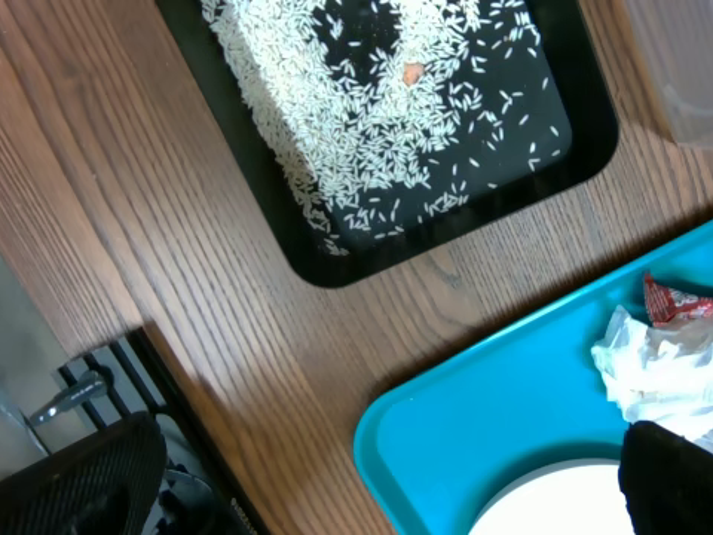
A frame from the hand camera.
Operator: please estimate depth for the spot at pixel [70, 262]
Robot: Along the camera's viewing axis, the spot at pixel [70, 262] is 32.8 cm out.
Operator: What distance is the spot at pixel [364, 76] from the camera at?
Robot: From the viewpoint of this photo, the spot at pixel [364, 76] is 27.6 cm away.
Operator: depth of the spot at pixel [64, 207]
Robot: The distance from the camera to the spot at pixel [64, 207] is 32.0 cm.
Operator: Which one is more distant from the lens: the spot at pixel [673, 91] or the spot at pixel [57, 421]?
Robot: Comparing how far the spot at pixel [673, 91] and the spot at pixel [57, 421] are from the camera, the farther is the spot at pixel [57, 421].
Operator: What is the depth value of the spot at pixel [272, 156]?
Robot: From the look of it, the spot at pixel [272, 156] is 29.2 cm from the camera.
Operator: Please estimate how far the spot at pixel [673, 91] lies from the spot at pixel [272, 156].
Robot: Between the spot at pixel [673, 91] and the spot at pixel [272, 156], the distance is 22.5 cm.
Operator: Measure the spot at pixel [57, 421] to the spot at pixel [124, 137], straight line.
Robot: In the real scene, the spot at pixel [57, 421] and the spot at pixel [124, 137] are separated by 19.8 cm, point to point.
